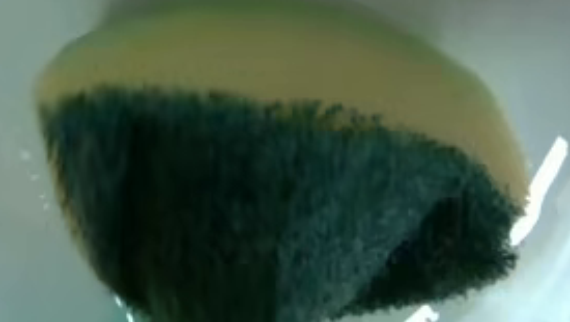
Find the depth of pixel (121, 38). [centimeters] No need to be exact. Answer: 8
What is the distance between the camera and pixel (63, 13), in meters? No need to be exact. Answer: 0.08
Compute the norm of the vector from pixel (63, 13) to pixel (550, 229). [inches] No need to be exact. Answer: 3
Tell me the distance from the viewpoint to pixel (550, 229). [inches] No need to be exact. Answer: 4
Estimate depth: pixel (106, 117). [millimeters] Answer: 76
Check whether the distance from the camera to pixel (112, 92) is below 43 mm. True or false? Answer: false
